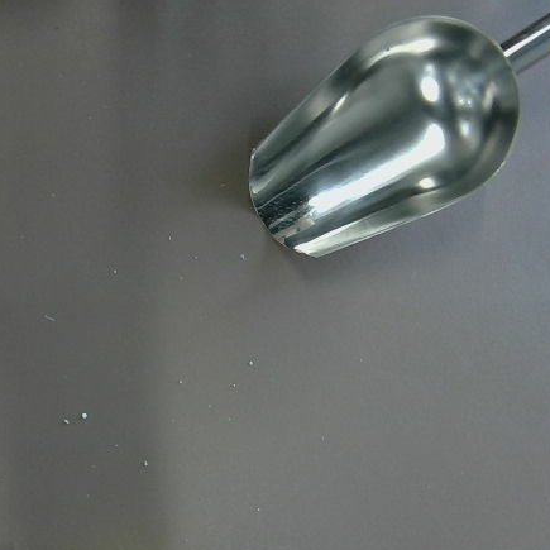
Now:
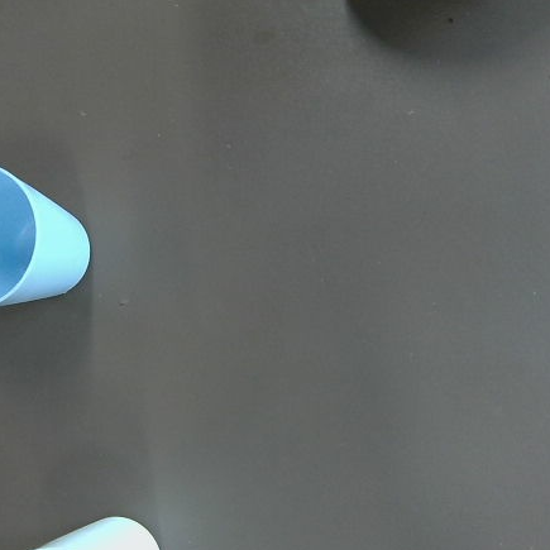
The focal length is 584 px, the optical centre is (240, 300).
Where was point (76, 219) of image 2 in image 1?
out of view
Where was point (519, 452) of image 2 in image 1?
out of view
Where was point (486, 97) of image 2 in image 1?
out of view
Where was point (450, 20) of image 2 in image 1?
out of view
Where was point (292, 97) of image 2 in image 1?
out of view
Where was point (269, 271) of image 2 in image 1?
out of view
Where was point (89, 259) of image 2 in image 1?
out of view
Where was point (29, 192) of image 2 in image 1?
out of view
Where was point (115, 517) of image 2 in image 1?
out of view
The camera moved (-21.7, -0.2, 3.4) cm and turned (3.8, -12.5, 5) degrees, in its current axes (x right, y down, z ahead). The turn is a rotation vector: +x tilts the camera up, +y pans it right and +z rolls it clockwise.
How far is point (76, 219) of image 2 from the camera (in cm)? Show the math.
In image 1: out of view, so can't triangulate
Depth ≈ 37.9 cm
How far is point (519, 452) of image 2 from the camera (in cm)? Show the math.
In image 1: out of view, so can't triangulate
Depth ≈ 32.6 cm
